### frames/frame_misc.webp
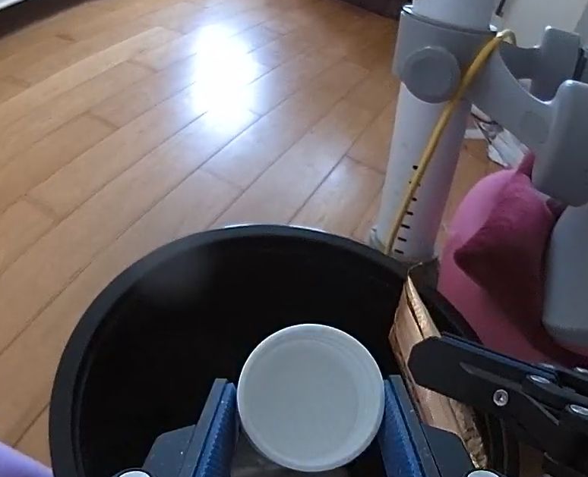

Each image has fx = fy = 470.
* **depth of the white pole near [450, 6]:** 36.4 centimeters
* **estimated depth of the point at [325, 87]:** 145.3 centimeters
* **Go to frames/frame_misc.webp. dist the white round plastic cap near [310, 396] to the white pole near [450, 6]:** 38.2 centimeters
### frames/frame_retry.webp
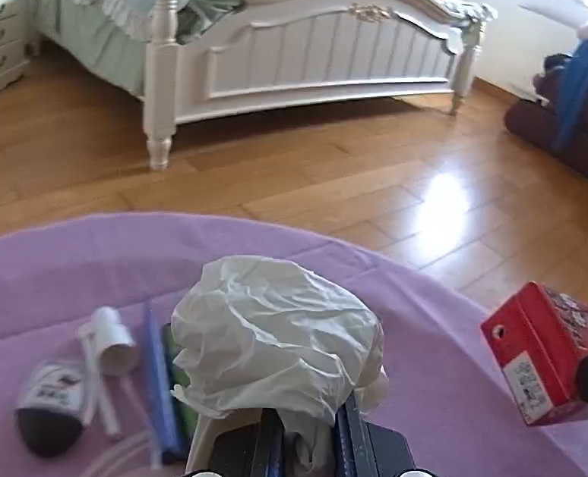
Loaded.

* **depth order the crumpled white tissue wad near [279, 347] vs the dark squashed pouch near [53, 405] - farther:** the dark squashed pouch
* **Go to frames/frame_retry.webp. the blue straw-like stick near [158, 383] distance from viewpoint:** 20.7 centimeters
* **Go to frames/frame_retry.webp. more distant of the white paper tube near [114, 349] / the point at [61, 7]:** the point at [61, 7]
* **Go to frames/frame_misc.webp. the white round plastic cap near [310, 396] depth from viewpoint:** 10.4 centimeters
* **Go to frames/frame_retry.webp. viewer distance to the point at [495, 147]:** 226.4 centimeters
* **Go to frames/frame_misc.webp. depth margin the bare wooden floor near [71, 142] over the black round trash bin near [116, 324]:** 75.8 centimeters
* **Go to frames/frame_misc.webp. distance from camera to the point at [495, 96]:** 35.7 centimeters
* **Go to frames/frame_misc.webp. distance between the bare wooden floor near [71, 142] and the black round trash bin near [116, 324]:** 91.5 centimeters
